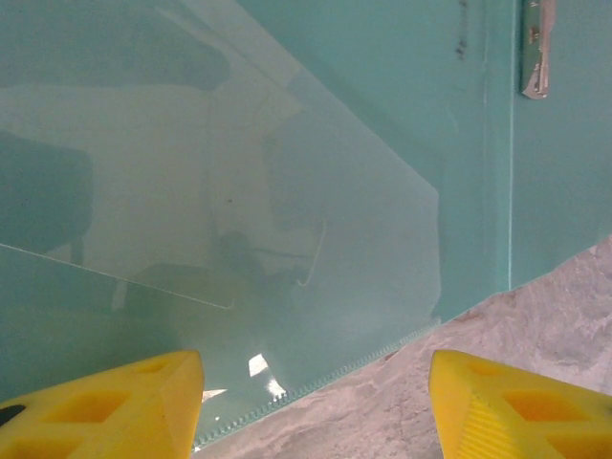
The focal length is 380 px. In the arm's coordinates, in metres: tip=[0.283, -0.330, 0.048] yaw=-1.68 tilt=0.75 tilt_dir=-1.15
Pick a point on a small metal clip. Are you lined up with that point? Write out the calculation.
Small metal clip: at (537, 48)
Going straight down, the gripper lands at: (256, 337)
Offset right in the image: about 0.155 m
Offset up in the image: about 0.118 m
Image right, in the arm's axes = (cos(yaw), sin(yaw)) = (cos(-1.68), sin(-1.68)) = (-0.109, -0.994)
Image up, in the arm's axes = (-sin(yaw), cos(yaw)) = (0.994, -0.109)
Move = offset right * image right + offset up * image up = 0.155 * (-0.109, -0.994) + 0.118 * (0.994, -0.109) = (0.100, -0.167) m
New position = tip + move = (0.283, -0.330) + (0.100, -0.167) = (0.383, -0.497) m
Length of the move = sqrt(0.100^2 + (-0.167)^2) = 0.195 m
Lined up (within 0.02 m)? 0.195 >= 0.02, so no
